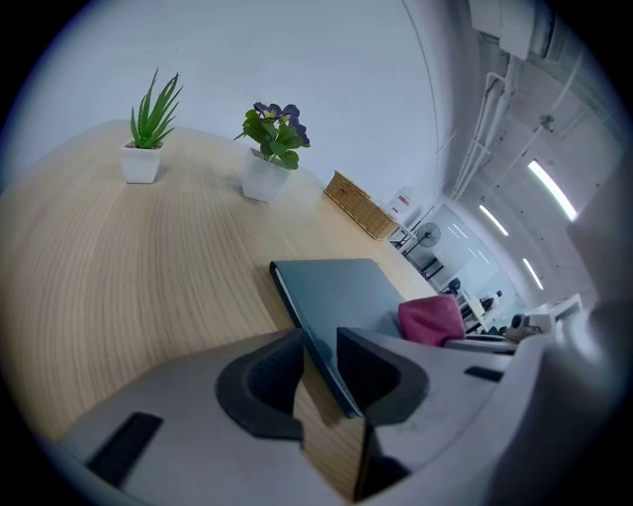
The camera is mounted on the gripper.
The distance from the camera to the notebook at [341, 296] is 0.16 m.
Seen from the camera, the surface at [397, 189] lies at a depth of 1.86 m.
Of the surface at [411, 220] and the surface at [319, 232], the lower depth value goes to the surface at [319, 232].
